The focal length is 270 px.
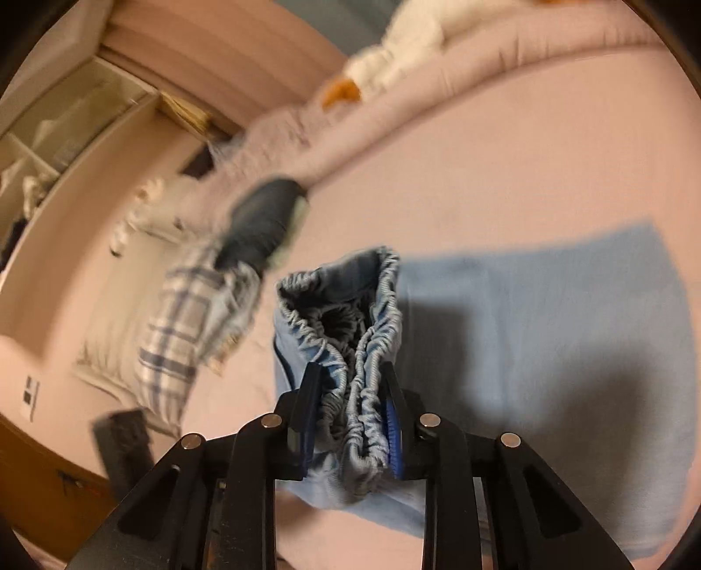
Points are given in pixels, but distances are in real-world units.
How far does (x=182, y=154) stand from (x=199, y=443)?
1.707 meters

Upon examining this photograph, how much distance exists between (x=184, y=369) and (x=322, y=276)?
0.658m

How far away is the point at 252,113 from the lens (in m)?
1.175

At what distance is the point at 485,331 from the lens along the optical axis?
156 millimetres

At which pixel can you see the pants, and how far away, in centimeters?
(548, 351), 12.0 centimeters

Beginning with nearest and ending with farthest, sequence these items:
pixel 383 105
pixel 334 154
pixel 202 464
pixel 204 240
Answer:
1. pixel 202 464
2. pixel 383 105
3. pixel 334 154
4. pixel 204 240

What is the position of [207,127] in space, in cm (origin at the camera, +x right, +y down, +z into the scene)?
(-84.3, -100.2, 117.4)

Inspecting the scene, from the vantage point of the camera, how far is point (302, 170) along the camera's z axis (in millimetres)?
577

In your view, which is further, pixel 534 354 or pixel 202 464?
pixel 534 354

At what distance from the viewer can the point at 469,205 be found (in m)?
0.233

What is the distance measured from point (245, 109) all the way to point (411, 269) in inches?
60.40

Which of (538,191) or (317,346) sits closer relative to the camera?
(317,346)

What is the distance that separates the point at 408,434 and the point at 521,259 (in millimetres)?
145

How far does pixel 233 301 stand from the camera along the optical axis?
1.575 feet

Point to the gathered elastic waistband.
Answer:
(351, 333)

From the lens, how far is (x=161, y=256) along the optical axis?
2.964ft

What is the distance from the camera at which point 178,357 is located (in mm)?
595

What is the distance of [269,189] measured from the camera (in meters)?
0.549

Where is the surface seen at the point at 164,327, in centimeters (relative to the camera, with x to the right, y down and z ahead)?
(-51.0, 8.2, 60.3)
